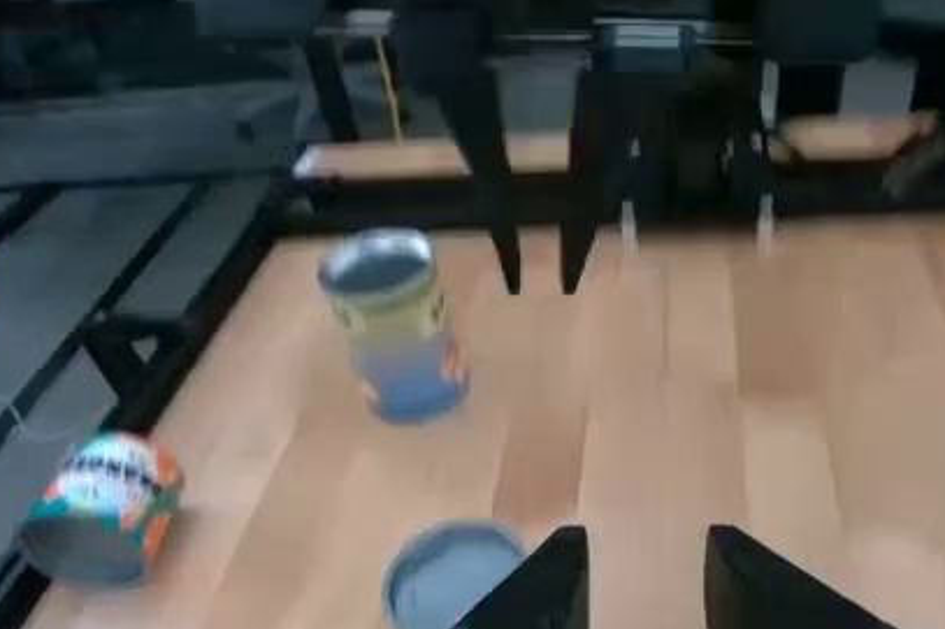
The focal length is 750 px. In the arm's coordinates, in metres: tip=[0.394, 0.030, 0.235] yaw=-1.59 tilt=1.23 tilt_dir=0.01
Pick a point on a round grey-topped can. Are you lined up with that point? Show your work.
Round grey-topped can: pixel (456, 562)
Going straight down, the gripper lands: below the image
Offset right in the image ≈ -0.077 m
Offset up in the image ≈ 0.148 m
Image right, in the arm's axes = (cos(yaw), sin(yaw)) = (cos(-1.59), sin(-1.59)) = (-0.019, -1.000)
Image up, in the arm's axes = (-sin(yaw), cos(yaw)) = (1.000, -0.019)
Move = offset right × image right + offset up × image up = -0.077 × (-0.019, -1.000) + 0.148 × (1.000, -0.019) = (0.149, 0.074) m
Goal = tip + move = (0.394, 0.030) + (0.149, 0.074) = (0.543, 0.104) m
Length of the move = √(0.149² + 0.074²) = 0.166 m
Lined up (within 0.02 m)? 0.166 ≥ 0.02, so no
